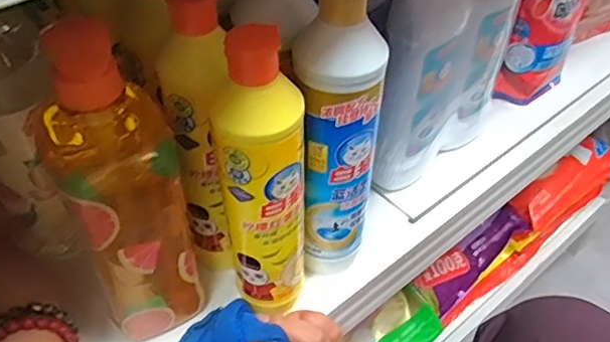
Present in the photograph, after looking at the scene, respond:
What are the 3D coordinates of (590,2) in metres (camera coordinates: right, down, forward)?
(0.338, -0.199, 0.681)

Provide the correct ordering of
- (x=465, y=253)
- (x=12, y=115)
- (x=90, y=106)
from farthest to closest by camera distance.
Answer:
(x=465, y=253)
(x=12, y=115)
(x=90, y=106)

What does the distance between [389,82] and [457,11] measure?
2.94 inches

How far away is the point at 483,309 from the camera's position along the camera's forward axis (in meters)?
0.93

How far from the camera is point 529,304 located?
61.0 cm

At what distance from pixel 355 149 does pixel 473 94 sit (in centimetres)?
21.1

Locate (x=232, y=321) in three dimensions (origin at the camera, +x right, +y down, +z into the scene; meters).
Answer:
(-0.051, 0.105, 0.401)

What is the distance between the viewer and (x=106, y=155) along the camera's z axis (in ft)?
1.12

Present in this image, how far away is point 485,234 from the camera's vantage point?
913 mm

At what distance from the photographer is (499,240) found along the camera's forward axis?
922 millimetres

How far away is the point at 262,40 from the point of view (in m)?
0.29

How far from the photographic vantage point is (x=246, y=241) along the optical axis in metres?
0.38

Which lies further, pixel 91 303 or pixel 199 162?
pixel 91 303

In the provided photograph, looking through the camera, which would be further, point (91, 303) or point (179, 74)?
point (91, 303)

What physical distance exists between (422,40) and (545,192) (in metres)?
0.62

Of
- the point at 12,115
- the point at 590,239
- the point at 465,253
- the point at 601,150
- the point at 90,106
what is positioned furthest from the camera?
the point at 590,239

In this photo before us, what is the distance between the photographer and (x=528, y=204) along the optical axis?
945 mm

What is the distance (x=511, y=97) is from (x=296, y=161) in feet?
1.24

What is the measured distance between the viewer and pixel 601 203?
3.562 ft

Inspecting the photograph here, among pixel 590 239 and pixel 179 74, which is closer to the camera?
pixel 179 74

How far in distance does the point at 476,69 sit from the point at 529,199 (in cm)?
50.4

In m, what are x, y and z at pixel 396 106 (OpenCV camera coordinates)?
(0.075, -0.054, 0.474)

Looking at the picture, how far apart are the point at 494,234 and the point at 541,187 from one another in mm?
131
